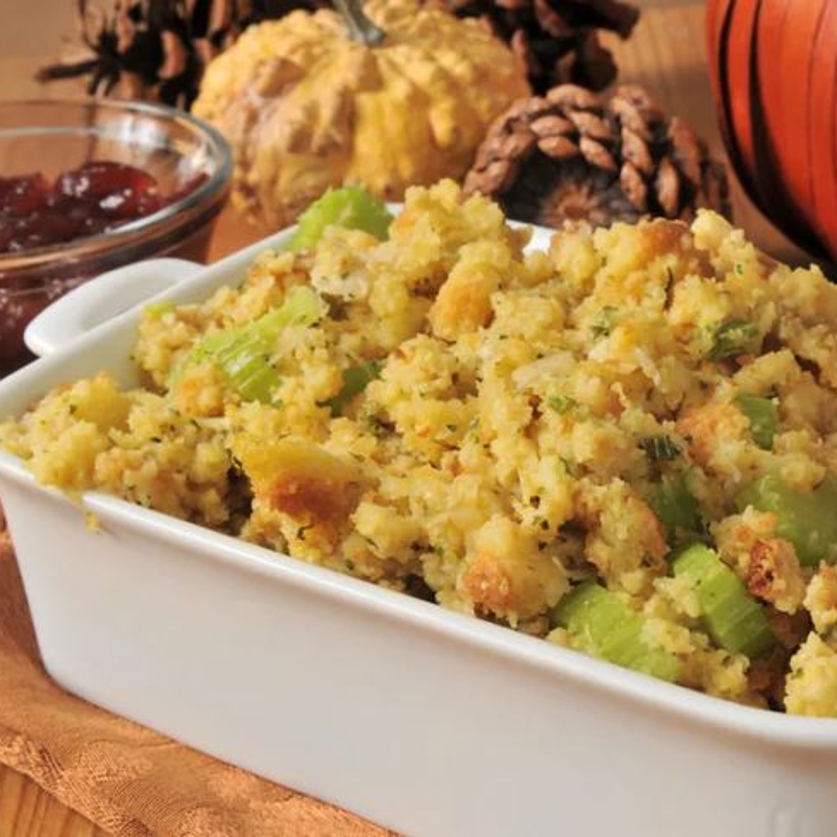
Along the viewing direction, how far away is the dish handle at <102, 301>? The camera's distance to the dish handle at <102, 301> comes out to 0.520 m.
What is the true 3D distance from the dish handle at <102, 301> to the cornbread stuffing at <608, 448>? As the crow flies, the dish handle at <102, 301> to the cornbread stuffing at <608, 448> is 0.129 m.
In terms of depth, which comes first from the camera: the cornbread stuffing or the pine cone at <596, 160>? Of the cornbread stuffing and the pine cone at <596, 160>, the camera is closer to the cornbread stuffing.
